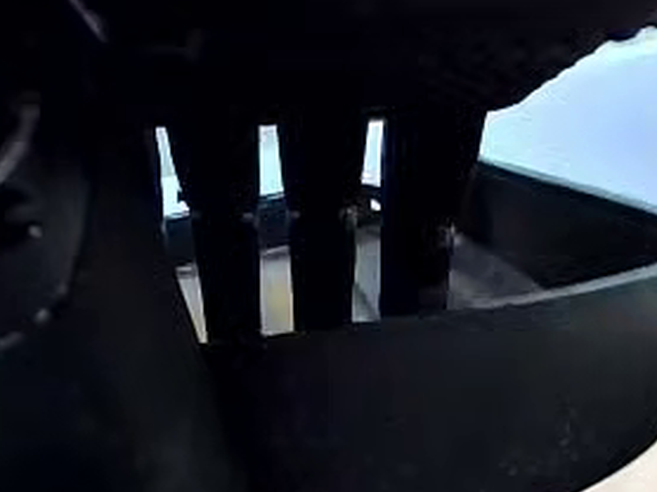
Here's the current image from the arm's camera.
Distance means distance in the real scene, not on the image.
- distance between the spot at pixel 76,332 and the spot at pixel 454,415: 41 millimetres
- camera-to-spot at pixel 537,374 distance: 81 millimetres
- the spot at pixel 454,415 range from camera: 77 millimetres
